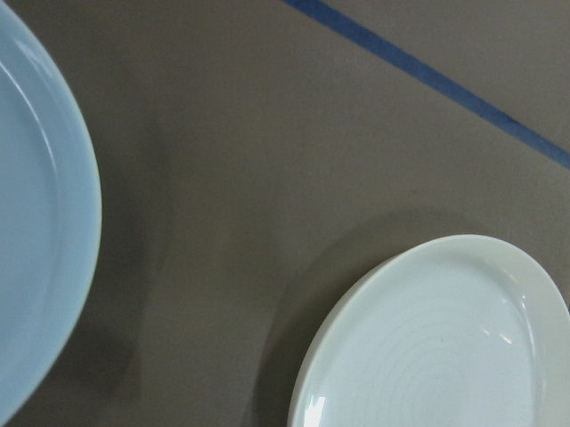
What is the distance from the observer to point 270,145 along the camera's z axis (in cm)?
21.6

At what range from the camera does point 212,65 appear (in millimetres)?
201

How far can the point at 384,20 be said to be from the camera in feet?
0.791

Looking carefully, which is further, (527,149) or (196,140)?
(527,149)

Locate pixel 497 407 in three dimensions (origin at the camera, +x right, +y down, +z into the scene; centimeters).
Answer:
(14.3, 12.6, 28.2)

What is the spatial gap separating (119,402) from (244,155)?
130mm

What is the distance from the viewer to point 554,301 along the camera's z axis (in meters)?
0.284

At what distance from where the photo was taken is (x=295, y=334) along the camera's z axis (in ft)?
0.740

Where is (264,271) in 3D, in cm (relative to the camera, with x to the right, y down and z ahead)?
(-1.0, 2.6, 21.8)

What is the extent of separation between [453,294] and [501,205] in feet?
0.246

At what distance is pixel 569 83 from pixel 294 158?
23.0cm

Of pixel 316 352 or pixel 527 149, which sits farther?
pixel 527 149

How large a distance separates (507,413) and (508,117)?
0.661 ft

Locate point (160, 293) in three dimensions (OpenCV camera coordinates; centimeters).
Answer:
(-5.8, 3.4, 19.6)

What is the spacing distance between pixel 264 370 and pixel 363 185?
0.115 metres

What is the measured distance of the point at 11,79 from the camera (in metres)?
0.155

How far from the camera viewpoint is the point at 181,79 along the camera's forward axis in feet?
0.640

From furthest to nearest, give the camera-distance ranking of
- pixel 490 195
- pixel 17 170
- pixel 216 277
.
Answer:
pixel 490 195
pixel 216 277
pixel 17 170

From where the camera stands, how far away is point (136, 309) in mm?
192

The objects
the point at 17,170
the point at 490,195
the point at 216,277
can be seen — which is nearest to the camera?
the point at 17,170

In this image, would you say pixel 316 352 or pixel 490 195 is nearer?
pixel 316 352

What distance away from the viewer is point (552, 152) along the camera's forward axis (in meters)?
0.302

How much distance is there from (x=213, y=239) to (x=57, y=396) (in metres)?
0.095
